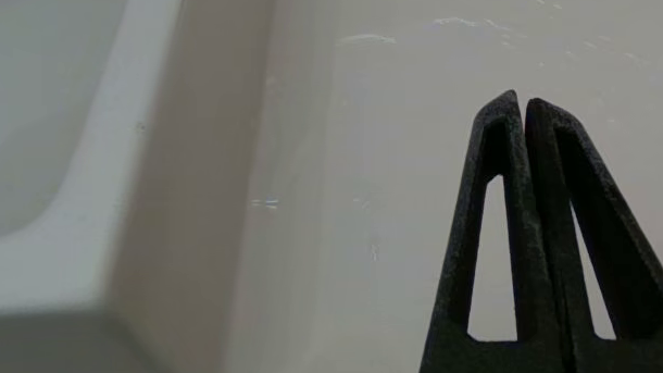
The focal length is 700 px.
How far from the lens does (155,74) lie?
0.18 metres

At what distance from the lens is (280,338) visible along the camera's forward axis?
204 millimetres

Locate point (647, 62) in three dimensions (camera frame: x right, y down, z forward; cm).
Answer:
(11.1, -4.4, 23.1)

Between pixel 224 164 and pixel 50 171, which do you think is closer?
pixel 224 164

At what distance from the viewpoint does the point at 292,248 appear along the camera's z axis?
0.22 metres

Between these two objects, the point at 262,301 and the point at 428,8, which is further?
the point at 428,8

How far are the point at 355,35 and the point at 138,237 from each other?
0.13m

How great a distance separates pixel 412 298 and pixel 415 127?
0.06 meters

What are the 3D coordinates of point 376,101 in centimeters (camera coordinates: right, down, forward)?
(1.6, -3.0, 24.6)

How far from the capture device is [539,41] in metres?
0.25

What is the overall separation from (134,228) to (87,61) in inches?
6.84

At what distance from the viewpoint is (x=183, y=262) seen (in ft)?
0.61

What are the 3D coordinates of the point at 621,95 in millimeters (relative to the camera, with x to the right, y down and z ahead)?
(99, -31, 226)

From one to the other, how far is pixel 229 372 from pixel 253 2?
12.6cm

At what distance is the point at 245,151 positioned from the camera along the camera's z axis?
233mm

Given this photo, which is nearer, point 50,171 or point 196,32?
point 196,32

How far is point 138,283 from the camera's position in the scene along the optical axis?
16.4 cm

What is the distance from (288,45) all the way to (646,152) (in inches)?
5.38

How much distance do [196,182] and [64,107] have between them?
12.8 cm

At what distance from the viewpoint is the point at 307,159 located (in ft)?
0.78

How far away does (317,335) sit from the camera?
20.2 cm
